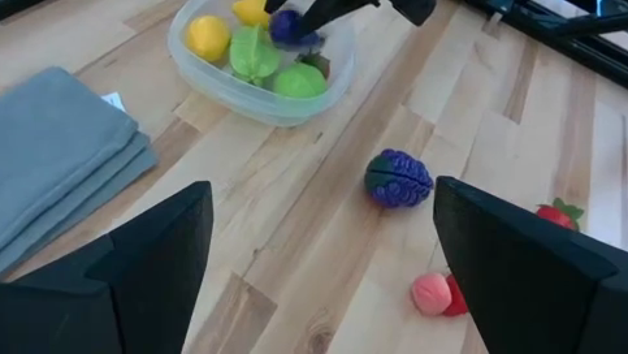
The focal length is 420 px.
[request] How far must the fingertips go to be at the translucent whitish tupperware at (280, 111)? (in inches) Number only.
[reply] 10.0
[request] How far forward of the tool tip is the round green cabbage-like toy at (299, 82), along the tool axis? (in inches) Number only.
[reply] 10.7
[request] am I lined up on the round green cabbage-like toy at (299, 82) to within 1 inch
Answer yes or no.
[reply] No.
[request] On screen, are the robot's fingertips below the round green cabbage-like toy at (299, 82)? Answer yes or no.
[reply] Yes.
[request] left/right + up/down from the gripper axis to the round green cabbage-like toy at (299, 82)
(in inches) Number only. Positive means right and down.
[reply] (0.2, 1.5)
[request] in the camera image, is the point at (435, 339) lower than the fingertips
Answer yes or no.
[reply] Yes.
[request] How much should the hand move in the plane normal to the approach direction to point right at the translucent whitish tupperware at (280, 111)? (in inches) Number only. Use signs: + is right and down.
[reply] (-0.5, 2.3)
